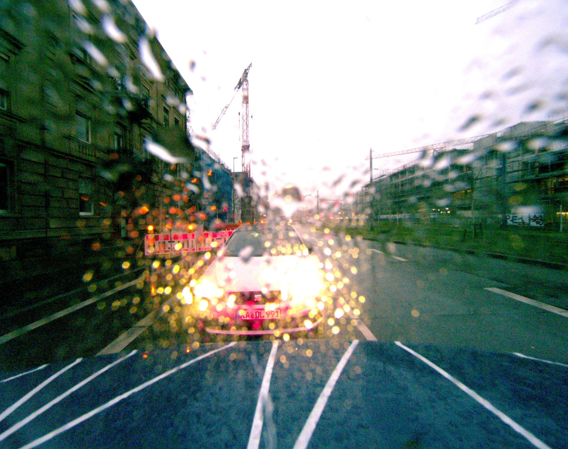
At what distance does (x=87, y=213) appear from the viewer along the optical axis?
1187 centimetres

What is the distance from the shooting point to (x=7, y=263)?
7877 mm

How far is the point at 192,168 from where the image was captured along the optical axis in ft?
83.5

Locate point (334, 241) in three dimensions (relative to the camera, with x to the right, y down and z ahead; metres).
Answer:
(3.40, 1.13, 15.96)

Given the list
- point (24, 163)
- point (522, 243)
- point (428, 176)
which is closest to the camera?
point (24, 163)

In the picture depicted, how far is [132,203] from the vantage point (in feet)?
50.0

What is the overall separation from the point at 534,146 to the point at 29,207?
69974 millimetres

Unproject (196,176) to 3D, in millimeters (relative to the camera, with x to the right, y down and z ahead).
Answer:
(-10171, -5543, 26902)

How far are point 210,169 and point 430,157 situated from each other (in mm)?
71585

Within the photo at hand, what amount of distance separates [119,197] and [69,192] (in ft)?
14.5

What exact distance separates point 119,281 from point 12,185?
5903mm

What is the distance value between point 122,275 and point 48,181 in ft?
19.2

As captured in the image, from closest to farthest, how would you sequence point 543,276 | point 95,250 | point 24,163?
point 543,276 < point 24,163 < point 95,250

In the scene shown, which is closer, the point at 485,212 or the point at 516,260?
the point at 516,260

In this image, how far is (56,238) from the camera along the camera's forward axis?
31.2 feet

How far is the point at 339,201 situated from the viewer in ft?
141

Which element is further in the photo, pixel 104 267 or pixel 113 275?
pixel 104 267

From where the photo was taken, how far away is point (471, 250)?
10124mm

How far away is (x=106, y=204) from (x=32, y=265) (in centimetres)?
515

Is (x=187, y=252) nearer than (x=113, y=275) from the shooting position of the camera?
No

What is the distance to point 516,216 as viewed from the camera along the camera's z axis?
4308 cm

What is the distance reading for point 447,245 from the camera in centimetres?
1222

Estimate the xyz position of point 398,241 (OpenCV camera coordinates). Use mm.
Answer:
(6915, 990, 14513)
